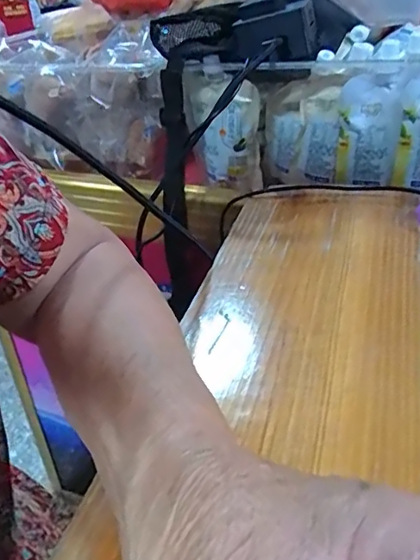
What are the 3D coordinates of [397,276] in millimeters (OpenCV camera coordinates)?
(123, -3, 345)

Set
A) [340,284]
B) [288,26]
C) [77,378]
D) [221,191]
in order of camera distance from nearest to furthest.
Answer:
[77,378], [340,284], [288,26], [221,191]

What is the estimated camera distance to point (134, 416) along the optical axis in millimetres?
176

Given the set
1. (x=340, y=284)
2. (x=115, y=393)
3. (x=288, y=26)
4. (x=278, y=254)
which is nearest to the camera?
(x=115, y=393)

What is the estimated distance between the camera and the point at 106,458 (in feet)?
0.613

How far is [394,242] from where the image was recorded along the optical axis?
0.381 meters

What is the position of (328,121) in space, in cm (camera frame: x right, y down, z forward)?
(11.8, -15.8, 50.7)

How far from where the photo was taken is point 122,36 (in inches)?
22.47

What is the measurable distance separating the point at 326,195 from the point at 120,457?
1.097ft

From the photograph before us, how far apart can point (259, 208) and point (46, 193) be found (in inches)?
8.58

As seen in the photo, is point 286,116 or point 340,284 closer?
point 340,284

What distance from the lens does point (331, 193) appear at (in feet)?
1.487

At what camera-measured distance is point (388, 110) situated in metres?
0.484

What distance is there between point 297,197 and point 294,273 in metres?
0.121

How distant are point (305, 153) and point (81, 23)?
1.503ft

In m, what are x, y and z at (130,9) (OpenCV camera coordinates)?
(-0.131, -0.448, 0.823)

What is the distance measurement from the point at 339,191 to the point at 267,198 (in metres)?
0.063

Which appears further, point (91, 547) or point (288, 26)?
point (288, 26)

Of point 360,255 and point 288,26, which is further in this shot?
point 288,26

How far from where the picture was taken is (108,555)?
0.702ft

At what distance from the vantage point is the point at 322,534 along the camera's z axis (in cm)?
10.3

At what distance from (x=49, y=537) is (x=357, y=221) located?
329mm

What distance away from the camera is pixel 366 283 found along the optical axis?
34.4 centimetres
